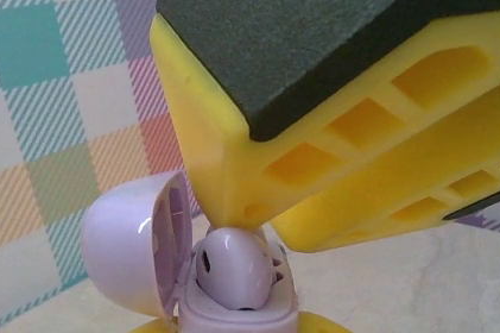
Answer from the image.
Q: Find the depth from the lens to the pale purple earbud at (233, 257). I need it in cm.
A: About 7.2 cm
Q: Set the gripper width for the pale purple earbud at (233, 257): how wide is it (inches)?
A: About 0.5 in
